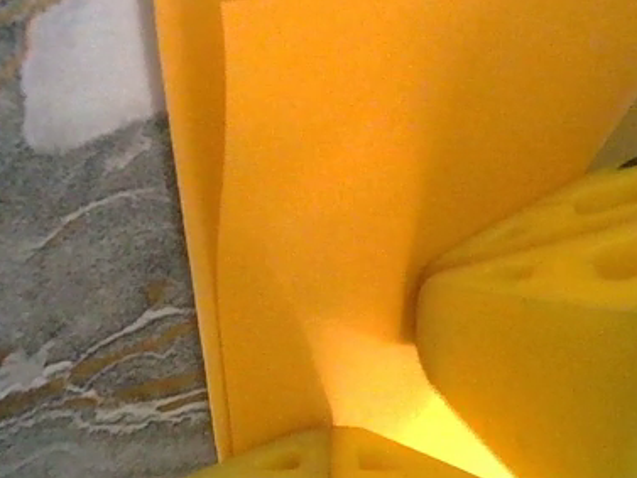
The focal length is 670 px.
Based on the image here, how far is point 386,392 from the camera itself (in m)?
0.095

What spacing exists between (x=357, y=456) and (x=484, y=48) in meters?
0.053

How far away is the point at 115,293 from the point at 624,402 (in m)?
0.052

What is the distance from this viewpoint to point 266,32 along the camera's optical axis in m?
0.065

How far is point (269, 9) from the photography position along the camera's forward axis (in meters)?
0.065

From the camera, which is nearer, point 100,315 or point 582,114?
point 100,315

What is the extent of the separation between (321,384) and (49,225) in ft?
0.136

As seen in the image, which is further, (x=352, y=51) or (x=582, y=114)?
(x=582, y=114)

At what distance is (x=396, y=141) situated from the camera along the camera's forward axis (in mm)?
80

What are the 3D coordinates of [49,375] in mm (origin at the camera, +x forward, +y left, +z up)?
(67, 27, -14)

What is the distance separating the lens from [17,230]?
6.0 cm

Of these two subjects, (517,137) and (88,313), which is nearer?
(88,313)

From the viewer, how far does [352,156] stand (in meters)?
0.077

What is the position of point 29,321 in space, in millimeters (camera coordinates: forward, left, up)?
(64, 28, -8)

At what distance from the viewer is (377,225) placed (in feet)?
0.272

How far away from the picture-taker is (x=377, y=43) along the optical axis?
73 mm

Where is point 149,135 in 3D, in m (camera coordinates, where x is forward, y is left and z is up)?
(0.064, 0.016, 0.010)

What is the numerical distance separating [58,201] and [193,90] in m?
0.016

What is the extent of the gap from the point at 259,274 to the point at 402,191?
0.021 metres

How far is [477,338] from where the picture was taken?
0.081 m

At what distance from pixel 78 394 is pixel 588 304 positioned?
0.053 metres
